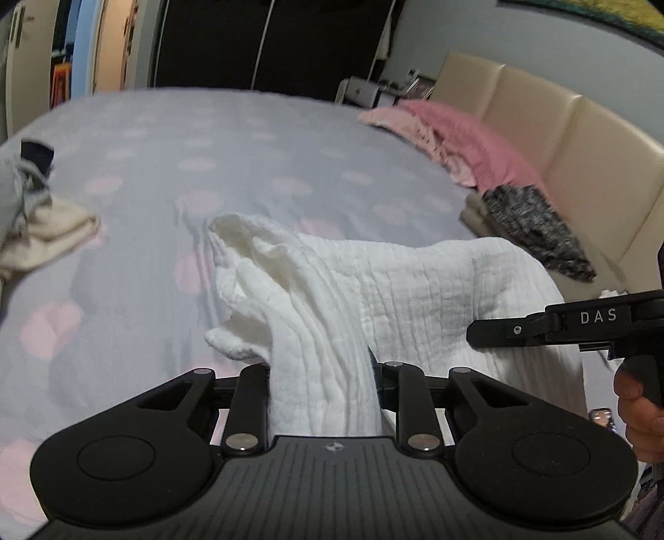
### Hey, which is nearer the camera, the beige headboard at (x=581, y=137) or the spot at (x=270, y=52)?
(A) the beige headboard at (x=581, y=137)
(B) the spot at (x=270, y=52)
A

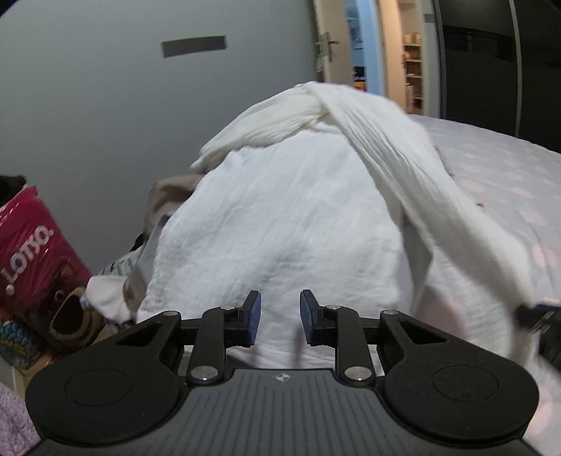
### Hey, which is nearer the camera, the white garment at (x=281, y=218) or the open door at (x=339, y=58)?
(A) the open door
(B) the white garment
B

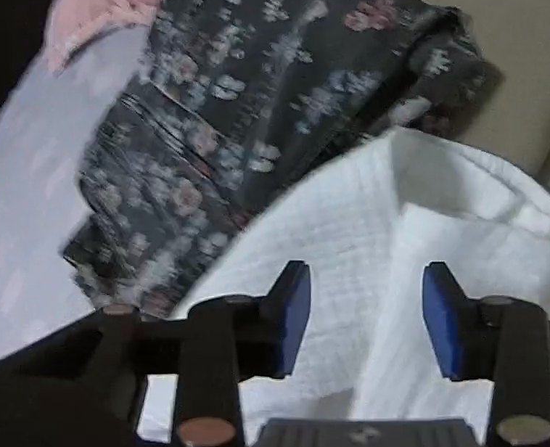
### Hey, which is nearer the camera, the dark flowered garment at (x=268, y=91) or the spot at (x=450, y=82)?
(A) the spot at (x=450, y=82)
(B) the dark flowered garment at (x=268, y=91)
A

